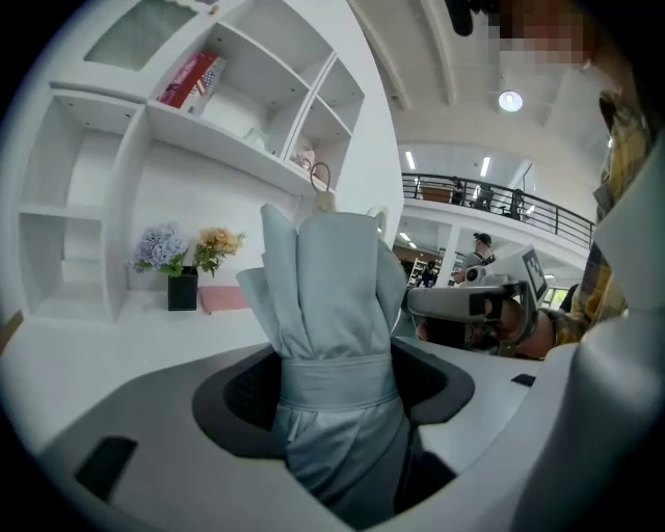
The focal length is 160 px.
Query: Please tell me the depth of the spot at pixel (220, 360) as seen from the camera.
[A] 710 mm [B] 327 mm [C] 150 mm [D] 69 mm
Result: [D]
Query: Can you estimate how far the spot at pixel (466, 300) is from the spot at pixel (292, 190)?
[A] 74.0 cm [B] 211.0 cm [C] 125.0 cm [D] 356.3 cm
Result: [A]
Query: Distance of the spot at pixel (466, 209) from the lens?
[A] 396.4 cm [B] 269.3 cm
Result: [B]
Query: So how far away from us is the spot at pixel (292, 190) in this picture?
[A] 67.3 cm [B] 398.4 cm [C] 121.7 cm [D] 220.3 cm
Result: [A]
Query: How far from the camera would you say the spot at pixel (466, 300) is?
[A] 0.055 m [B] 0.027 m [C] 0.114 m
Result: [C]
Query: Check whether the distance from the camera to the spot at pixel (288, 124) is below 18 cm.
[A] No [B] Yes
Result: [A]
